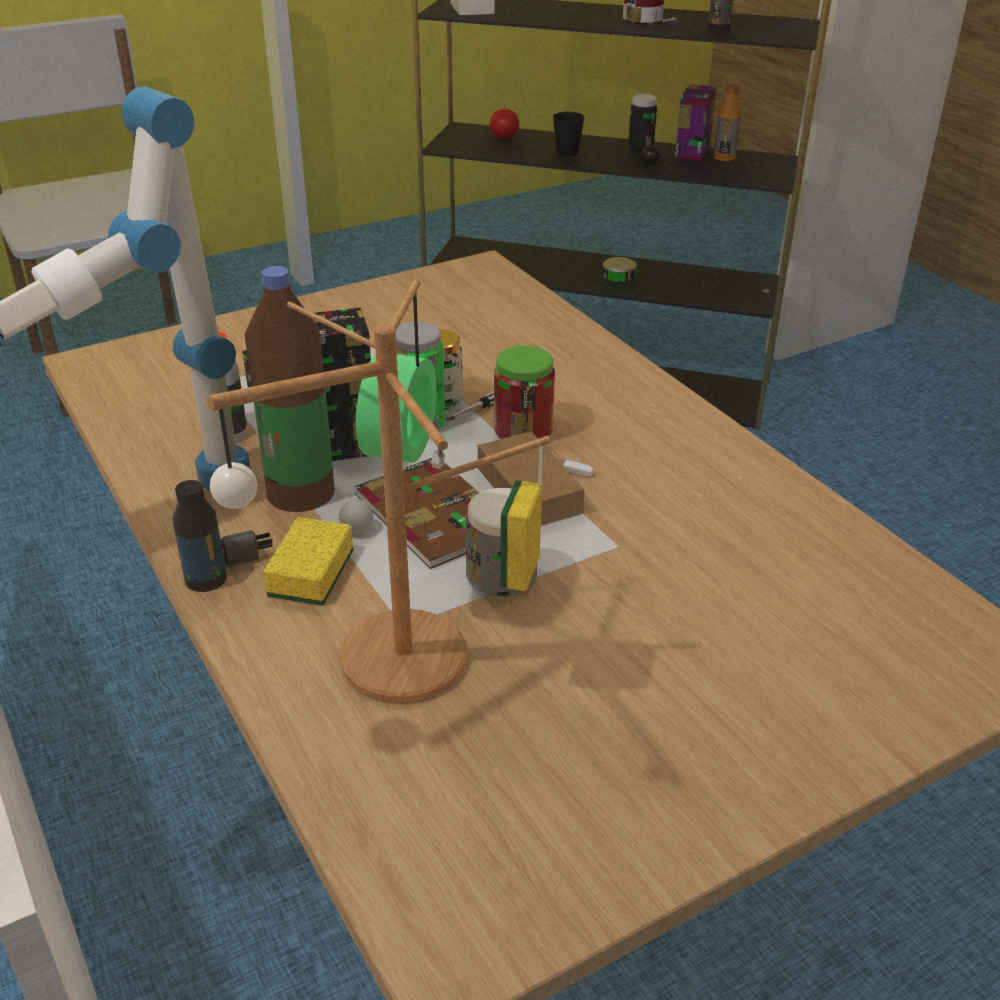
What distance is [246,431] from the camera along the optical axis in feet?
5.289

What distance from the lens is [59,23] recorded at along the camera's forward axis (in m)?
2.841

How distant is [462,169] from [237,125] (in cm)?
83.1

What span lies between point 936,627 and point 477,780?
56.0 centimetres

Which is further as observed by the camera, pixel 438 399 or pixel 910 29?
pixel 910 29

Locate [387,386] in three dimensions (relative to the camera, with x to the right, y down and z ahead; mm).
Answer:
(-102, -103, 1047)

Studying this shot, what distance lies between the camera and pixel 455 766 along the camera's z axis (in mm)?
1136

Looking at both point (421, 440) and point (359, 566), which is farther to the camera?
point (359, 566)

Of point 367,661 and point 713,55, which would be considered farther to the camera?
point 713,55

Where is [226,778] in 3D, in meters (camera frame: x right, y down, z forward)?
(-0.475, 0.484, 2.007)

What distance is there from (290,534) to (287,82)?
2242mm

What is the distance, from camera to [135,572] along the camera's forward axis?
96.82 inches

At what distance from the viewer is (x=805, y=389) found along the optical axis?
10.160ft

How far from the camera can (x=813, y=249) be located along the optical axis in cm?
305.7

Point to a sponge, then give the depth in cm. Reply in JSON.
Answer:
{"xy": [309, 561], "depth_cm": 133.0}

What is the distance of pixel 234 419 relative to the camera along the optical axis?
5.185ft

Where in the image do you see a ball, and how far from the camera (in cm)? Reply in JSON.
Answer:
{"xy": [233, 486], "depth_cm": 97.9}

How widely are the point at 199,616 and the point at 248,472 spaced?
0.379 m

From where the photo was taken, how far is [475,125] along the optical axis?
292.5cm
